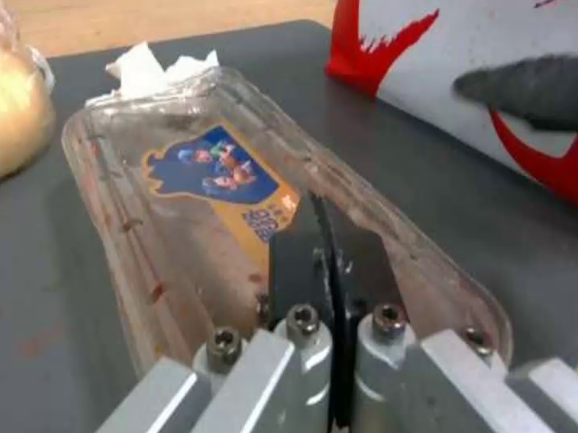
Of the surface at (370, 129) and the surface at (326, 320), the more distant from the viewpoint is the surface at (370, 129).
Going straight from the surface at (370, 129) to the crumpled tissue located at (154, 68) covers 157 millimetres.
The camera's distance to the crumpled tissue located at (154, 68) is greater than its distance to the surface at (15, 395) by 125 millimetres.
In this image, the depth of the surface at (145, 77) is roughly 257 millimetres.
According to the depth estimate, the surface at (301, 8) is 535 millimetres from the camera.
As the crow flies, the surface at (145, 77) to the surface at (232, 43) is 169 millimetres.
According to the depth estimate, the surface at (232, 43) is 409 millimetres from the camera.
